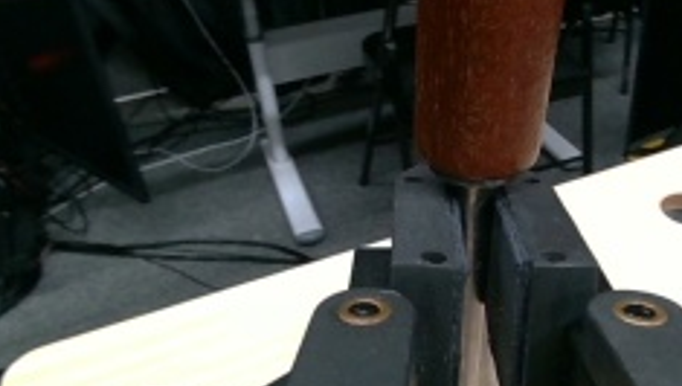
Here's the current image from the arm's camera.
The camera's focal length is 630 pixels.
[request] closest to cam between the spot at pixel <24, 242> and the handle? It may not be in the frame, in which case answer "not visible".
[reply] handle
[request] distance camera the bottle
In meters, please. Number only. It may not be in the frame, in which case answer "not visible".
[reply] not visible
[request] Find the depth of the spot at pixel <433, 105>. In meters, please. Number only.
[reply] 0.09
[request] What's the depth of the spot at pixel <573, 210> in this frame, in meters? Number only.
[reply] 0.53
